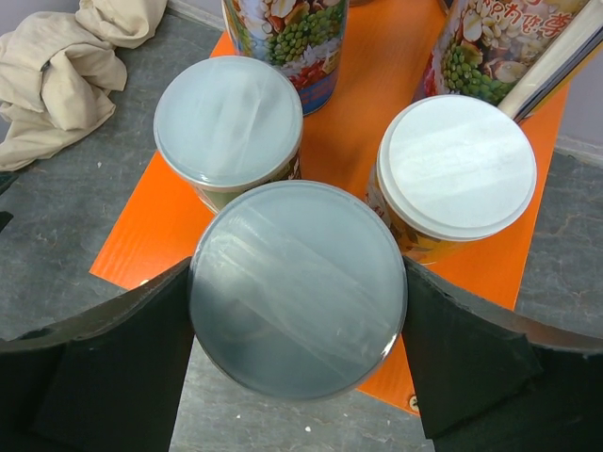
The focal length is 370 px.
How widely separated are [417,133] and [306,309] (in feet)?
0.294

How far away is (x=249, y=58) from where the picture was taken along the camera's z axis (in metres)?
0.173

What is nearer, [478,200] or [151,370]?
[151,370]

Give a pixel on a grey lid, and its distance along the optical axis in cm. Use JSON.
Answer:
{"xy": [299, 287], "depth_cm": 12.3}

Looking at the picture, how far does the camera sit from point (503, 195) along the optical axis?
0.484 ft

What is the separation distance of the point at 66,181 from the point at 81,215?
7.1 centimetres

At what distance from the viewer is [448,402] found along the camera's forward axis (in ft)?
0.316

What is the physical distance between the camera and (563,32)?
5.09 inches

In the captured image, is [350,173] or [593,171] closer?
[350,173]

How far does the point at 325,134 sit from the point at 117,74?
57.4 cm

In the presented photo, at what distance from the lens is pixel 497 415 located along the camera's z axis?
7.3 centimetres

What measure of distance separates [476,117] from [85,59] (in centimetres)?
63.5

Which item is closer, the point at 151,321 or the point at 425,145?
the point at 151,321

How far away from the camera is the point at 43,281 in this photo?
572mm

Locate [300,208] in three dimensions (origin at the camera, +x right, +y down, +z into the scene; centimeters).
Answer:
(0.0, -0.6, 12.8)

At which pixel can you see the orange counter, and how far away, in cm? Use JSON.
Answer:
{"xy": [353, 127], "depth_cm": 24.0}

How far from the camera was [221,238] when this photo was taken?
12.7cm

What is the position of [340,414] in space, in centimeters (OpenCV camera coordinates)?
(5.5, 26.1, 50.9)

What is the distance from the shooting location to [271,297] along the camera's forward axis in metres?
0.123
